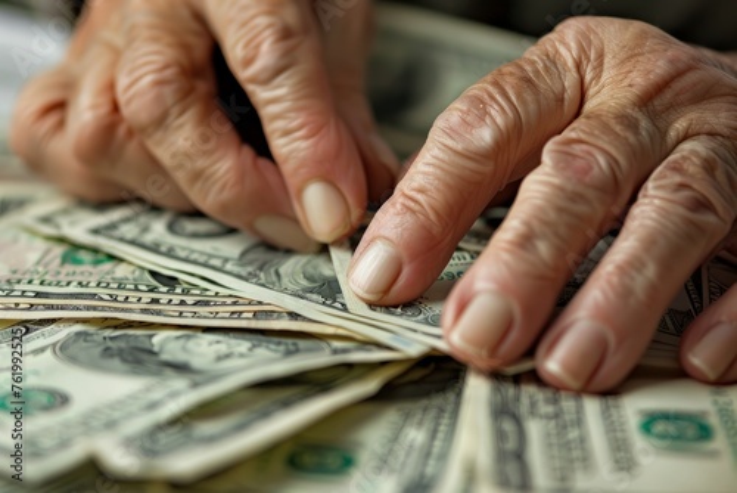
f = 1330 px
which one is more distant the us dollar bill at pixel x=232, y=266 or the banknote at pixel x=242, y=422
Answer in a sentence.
The us dollar bill is the more distant one.
